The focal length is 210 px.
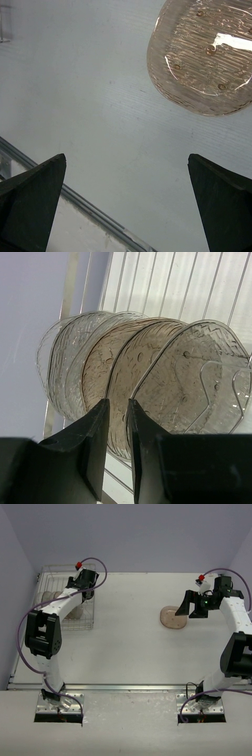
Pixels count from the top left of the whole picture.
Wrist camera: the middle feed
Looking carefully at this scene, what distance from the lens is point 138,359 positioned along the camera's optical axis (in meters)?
0.173

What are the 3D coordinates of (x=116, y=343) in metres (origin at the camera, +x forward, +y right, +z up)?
(0.191, -0.009, 0.032)

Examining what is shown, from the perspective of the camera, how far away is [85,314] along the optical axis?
0.245m

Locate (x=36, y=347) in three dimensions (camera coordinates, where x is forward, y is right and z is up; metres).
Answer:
(0.372, -0.163, 0.055)

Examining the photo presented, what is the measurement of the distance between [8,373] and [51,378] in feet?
0.530

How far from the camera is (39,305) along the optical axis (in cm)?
35.2

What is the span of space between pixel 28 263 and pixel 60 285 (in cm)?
5.9

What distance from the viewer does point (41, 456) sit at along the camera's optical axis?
0.043 meters

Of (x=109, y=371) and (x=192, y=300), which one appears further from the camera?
(x=192, y=300)

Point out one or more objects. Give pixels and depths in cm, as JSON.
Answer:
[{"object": "brown plate", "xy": [138, 365], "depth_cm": 17.3}]

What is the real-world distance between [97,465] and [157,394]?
0.307 feet

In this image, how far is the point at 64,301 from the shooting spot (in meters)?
0.294

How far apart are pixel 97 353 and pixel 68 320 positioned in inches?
3.18

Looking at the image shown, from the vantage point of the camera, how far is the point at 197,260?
10.55 inches

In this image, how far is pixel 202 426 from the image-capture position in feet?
0.782

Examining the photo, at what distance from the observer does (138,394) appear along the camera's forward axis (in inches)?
6.64

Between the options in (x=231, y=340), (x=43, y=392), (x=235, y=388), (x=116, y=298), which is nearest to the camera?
(x=231, y=340)

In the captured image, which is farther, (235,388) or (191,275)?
(191,275)
